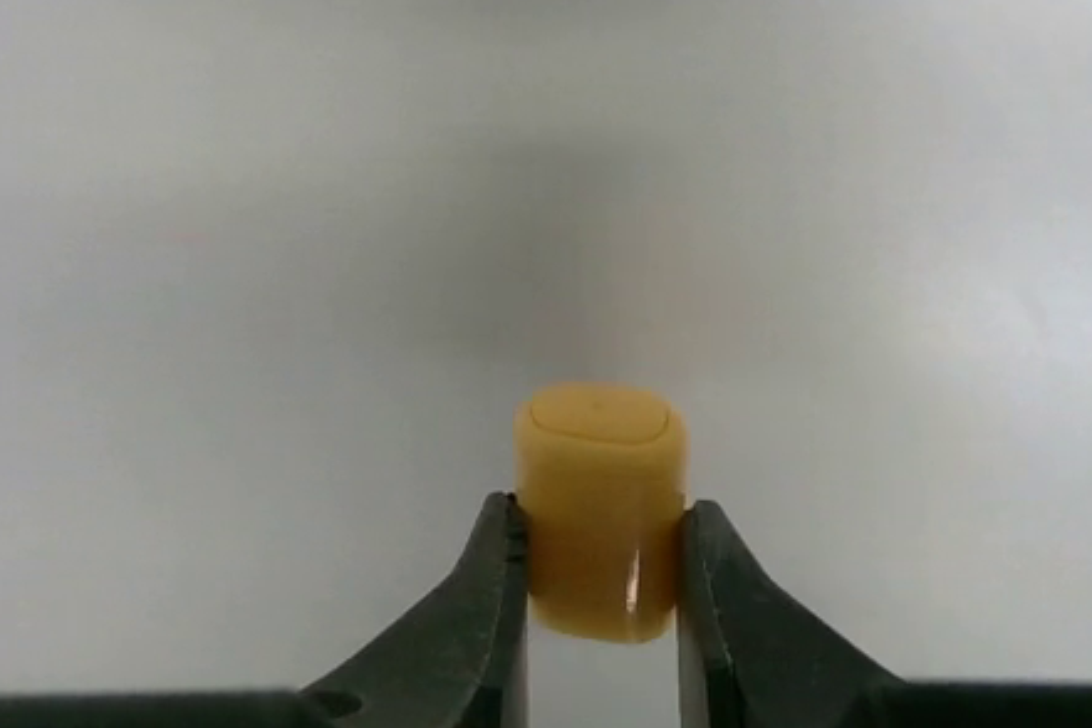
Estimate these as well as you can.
**Question:** Give me a length estimate for the small orange eraser.
**Answer:** 3.6 centimetres

**Question:** Set the gripper width for the small orange eraser: how wide is it?
**Answer:** 2.2 centimetres

